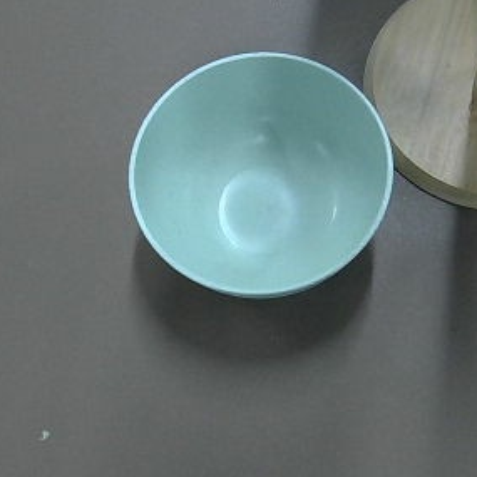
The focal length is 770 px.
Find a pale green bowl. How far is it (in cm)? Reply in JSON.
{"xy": [261, 166], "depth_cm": 43.7}
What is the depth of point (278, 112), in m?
0.43
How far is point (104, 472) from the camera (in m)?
0.41
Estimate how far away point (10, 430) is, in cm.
42.0
